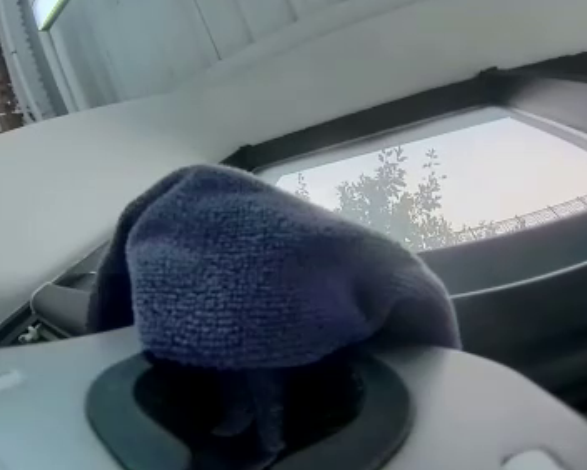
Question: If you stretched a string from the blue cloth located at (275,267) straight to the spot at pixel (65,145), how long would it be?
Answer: ~554 millimetres

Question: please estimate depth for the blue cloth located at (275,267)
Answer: About 67 millimetres from the camera.

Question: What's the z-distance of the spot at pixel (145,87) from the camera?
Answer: 1164 millimetres.

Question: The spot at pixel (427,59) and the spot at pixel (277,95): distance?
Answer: About 546 millimetres apart.

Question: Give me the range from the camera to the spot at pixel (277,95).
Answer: The depth is 854 millimetres.

